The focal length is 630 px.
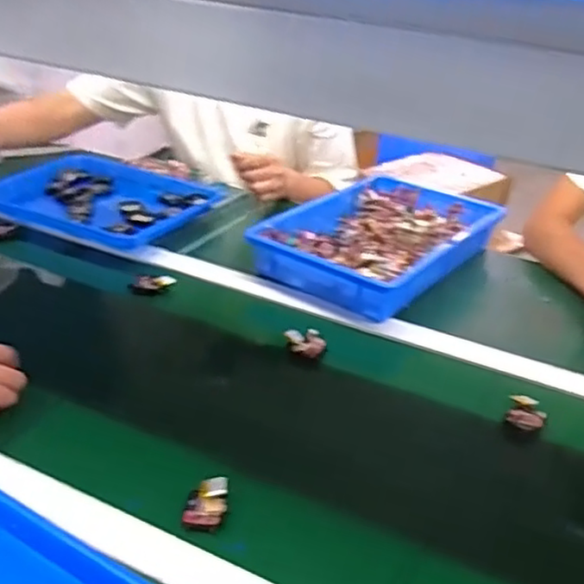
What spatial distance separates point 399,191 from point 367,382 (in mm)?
516

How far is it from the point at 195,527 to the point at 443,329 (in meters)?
0.454

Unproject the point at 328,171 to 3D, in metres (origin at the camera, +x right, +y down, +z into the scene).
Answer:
(0.070, -0.203, 1.217)

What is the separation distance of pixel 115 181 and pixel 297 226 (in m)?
0.325

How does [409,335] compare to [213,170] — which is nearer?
[409,335]

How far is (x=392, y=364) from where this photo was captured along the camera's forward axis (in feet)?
2.709

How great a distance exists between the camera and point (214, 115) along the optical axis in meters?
1.239

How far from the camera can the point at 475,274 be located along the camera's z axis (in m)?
0.969

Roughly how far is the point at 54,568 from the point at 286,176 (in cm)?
75.2

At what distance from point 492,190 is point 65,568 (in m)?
2.233

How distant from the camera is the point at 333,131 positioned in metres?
1.181

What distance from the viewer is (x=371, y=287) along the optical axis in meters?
0.797

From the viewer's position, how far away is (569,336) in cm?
83.4

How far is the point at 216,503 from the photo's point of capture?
546 millimetres

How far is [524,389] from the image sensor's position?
2.554ft

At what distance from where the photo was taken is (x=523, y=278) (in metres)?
0.968

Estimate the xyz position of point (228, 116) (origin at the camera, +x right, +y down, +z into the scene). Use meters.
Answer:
(-0.108, -0.291, 1.210)

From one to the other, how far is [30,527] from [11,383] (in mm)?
172

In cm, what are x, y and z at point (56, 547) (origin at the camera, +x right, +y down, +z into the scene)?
(-19.6, 21.5, 50.6)
